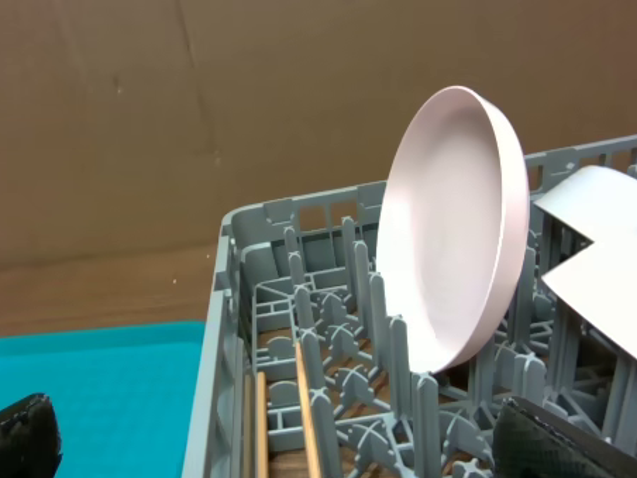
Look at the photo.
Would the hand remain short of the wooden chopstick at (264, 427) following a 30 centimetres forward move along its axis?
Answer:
no
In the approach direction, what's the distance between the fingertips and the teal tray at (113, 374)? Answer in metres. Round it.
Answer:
about 0.27 metres
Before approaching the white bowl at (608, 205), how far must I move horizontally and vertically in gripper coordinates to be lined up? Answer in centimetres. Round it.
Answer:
right by 23 centimetres; down by 3 centimetres
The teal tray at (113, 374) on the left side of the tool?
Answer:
yes
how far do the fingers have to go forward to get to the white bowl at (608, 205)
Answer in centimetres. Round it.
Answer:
about 23 centimetres
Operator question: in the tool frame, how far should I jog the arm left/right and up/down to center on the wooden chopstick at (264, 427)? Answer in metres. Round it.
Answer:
left by 0.01 metres; down by 0.17 metres
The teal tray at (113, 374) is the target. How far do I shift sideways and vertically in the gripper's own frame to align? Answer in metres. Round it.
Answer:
left by 0.15 metres; down by 0.21 metres
